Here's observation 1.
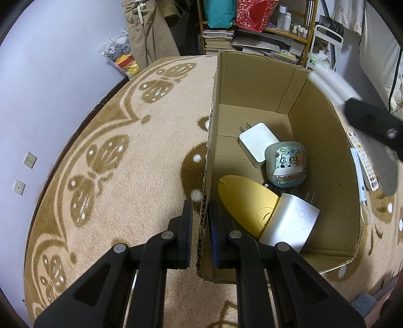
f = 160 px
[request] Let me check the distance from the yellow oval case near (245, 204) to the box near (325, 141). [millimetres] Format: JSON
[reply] {"result_mm": 125}
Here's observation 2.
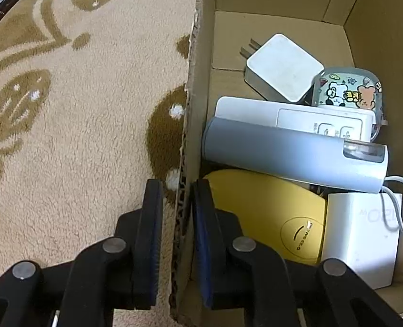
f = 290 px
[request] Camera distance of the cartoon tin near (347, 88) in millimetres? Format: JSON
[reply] {"result_mm": 177}
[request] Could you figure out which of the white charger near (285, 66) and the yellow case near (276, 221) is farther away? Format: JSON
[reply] {"result": "white charger"}
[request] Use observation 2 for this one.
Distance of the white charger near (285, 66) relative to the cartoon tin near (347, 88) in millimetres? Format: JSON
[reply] {"result_mm": 51}
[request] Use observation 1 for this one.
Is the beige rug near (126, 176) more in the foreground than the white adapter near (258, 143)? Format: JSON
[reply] {"result": false}
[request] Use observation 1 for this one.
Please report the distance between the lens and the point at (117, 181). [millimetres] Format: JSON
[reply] {"result_mm": 226}
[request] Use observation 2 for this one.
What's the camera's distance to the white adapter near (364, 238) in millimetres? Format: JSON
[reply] {"result_mm": 147}
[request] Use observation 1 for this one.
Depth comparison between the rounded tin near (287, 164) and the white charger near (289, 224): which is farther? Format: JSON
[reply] {"result": "rounded tin"}
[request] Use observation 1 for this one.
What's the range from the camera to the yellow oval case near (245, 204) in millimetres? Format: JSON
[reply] {"result_mm": 159}
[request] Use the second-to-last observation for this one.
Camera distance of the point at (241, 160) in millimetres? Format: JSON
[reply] {"result_mm": 215}
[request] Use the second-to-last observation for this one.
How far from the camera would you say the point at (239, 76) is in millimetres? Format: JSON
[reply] {"result_mm": 198}
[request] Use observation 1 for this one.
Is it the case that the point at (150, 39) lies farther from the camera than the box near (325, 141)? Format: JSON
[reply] {"result": true}
